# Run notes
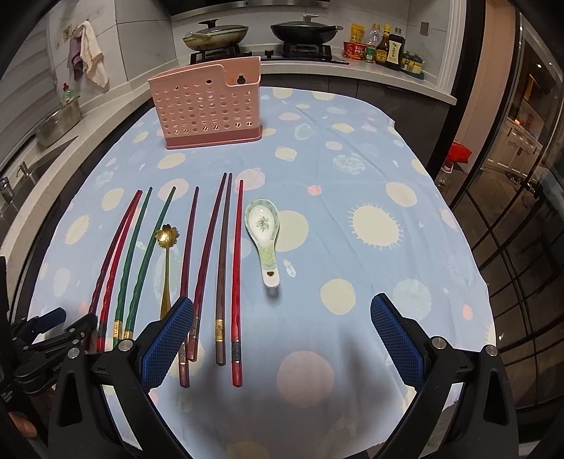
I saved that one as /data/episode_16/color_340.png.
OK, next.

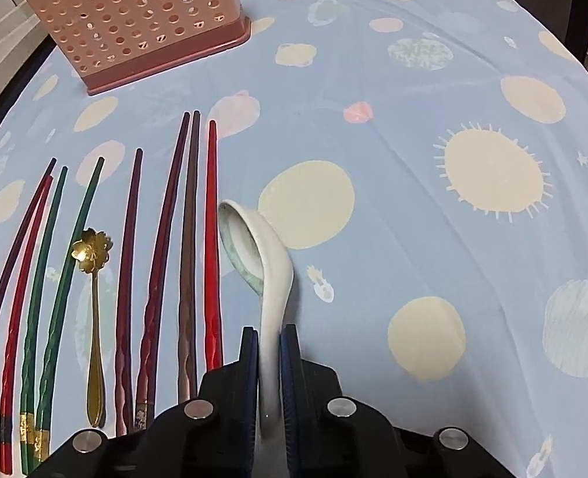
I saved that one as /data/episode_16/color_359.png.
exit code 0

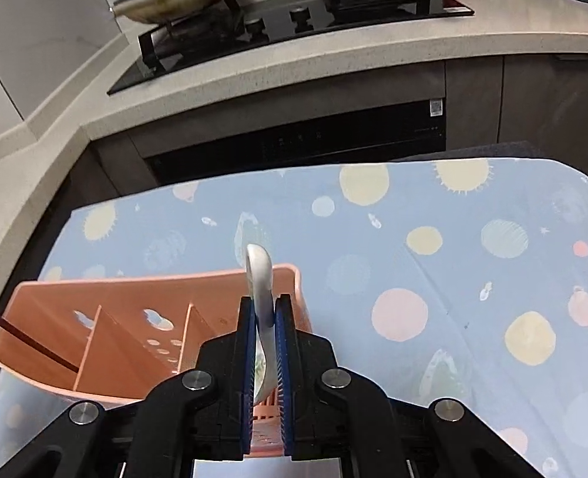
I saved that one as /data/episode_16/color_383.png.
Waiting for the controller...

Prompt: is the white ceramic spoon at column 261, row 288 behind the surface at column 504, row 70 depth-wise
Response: no

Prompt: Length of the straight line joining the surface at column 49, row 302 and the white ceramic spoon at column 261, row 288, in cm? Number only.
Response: 16.9

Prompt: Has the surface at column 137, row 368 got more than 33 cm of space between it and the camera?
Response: no

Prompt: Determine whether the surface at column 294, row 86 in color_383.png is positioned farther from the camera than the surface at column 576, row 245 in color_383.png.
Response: yes

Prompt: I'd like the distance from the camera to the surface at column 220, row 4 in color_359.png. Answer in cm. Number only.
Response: 26.2

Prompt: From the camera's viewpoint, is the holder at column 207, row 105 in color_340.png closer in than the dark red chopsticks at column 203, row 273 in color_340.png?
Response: no

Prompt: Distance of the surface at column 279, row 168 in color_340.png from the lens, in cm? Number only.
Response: 29.8

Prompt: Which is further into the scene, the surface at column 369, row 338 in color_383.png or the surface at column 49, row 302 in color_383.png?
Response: surface at column 369, row 338 in color_383.png

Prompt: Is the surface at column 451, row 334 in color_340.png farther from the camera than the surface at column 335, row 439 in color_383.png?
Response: yes

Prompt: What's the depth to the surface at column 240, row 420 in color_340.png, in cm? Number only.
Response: 12.4

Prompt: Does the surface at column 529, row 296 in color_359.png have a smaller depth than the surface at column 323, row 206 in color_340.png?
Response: yes

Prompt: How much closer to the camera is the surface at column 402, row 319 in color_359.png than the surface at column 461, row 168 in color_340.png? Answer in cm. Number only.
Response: 148.1

